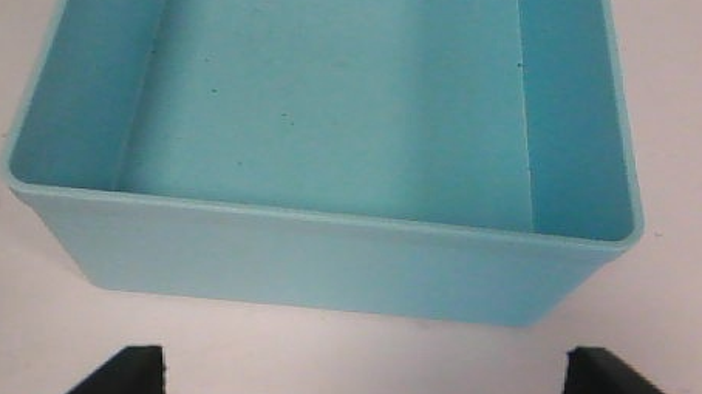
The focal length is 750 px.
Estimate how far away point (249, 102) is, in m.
0.413
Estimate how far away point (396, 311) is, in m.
0.355
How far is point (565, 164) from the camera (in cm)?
36.1
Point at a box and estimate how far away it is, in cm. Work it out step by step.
Location: (320, 258)
Opposite edges: (31, 95), (620, 95)
Apparent size = 620 - 31 = 589 px
Real size ≈ 23.5 cm
Depth = focal length * real size / apparent size = 750 * 23.5 / 589 = 29.9 cm
